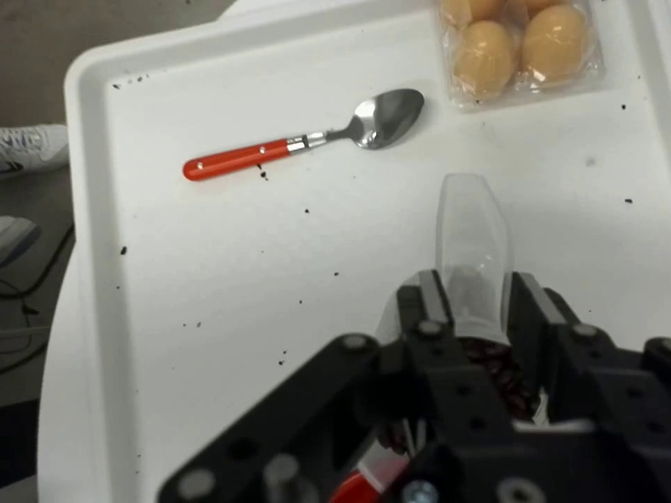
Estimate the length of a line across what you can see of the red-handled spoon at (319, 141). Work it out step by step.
Physical span ~ 15.7 cm
Opposite edges: (229, 173), (422, 106)
Span in pixels = sqrt((422 - 229)**2 + (173 - 106)**2) = 204 px
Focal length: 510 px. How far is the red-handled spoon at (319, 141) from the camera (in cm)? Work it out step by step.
Depth = focal length * physical span / span in pixels = 510 * 15.7 / 204 = 39.2 cm
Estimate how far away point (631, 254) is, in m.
0.35
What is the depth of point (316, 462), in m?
0.10
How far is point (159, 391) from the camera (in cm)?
38.9
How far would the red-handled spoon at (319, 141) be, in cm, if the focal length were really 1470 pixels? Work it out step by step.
Depth = focal length * physical span / span in pixels = 1470 * 15.7 / 204 = 113.1 cm
